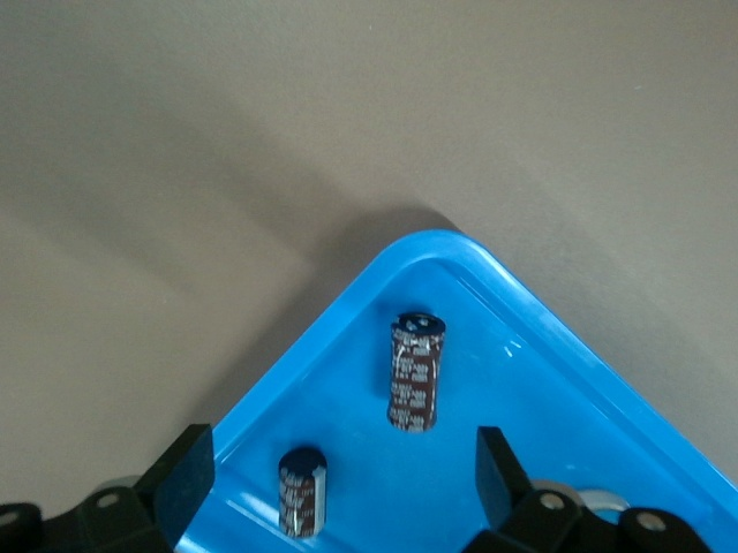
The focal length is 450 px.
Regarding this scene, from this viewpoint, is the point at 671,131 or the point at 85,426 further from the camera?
the point at 85,426

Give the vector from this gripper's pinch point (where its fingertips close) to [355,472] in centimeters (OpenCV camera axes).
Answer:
(-0.1, 6.3, 12.8)

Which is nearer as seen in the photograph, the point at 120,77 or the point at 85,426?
the point at 120,77

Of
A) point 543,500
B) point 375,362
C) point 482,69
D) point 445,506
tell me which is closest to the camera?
point 543,500

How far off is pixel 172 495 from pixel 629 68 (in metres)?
0.258

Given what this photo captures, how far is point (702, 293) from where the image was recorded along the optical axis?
25.2 cm

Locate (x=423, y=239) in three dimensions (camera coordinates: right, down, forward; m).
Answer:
(0.024, -0.020, 0.208)

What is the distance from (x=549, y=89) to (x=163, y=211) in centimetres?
20.7

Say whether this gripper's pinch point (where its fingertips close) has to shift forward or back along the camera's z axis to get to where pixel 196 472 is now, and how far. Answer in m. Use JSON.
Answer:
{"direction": "back", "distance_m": 0.027}

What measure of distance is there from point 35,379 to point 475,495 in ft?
0.951

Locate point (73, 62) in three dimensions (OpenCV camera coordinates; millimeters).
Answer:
(-144, -105, 213)

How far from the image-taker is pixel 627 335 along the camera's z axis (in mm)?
261

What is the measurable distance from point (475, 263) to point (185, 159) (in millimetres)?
155

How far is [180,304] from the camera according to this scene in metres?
0.255

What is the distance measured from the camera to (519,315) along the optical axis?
0.222m

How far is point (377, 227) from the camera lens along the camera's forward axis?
24.0 centimetres

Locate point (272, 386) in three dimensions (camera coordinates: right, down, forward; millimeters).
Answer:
(-53, 55, 235)

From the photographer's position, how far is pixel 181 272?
0.248m

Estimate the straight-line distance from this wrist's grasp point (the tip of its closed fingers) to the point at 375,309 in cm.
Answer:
10.2

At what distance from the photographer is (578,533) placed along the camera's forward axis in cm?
9.7

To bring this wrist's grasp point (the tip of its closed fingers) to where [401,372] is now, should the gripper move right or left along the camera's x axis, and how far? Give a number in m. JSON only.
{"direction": "right", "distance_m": 0.026}

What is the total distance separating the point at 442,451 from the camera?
0.287 metres

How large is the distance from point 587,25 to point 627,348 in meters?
0.177

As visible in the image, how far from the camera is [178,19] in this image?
20.7 centimetres

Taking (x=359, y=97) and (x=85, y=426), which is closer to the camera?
(x=359, y=97)

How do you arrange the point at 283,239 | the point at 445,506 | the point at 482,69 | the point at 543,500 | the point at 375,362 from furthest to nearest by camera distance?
the point at 445,506 → the point at 375,362 → the point at 283,239 → the point at 482,69 → the point at 543,500

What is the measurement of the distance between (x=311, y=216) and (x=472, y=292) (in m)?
0.098
